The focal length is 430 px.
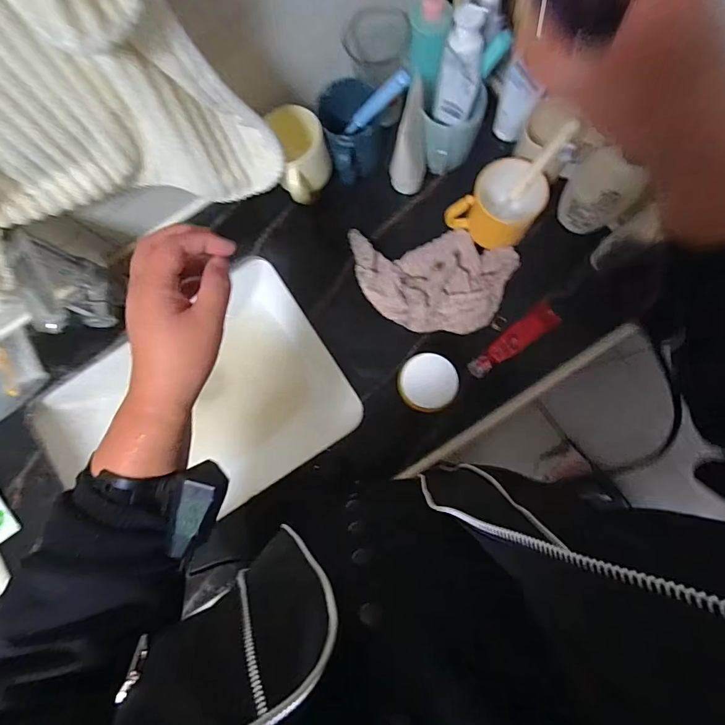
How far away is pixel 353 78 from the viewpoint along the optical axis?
56.5 centimetres

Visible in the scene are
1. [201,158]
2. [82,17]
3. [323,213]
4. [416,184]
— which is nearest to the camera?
[82,17]

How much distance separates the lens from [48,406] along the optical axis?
65.7 centimetres

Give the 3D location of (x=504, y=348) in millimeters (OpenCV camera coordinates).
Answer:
(189, -19, 568)

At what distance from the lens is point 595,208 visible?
21.39 inches

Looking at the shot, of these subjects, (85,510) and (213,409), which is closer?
(85,510)

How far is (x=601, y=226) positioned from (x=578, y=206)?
0.131ft

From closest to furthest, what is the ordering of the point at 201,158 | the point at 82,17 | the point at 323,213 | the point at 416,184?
the point at 82,17 < the point at 201,158 < the point at 416,184 < the point at 323,213

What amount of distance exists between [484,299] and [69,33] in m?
0.470

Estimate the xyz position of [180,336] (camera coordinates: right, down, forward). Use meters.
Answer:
(-0.129, -0.018, 0.302)

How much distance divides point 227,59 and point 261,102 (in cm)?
6.1

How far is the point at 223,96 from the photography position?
41.4cm

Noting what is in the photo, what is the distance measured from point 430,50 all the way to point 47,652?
2.252 ft

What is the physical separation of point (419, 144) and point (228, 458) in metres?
0.571

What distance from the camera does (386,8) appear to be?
0.518 metres

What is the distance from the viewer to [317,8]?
19.65 inches

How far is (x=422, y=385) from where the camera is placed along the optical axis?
20.97 inches

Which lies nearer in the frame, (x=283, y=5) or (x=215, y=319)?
(x=215, y=319)

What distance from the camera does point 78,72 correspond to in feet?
1.261

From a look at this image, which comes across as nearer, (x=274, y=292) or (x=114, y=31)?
(x=114, y=31)

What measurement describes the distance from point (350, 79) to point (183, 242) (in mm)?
398

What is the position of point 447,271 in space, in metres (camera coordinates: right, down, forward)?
(0.112, -0.119, 0.562)

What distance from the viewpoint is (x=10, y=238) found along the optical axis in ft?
1.483
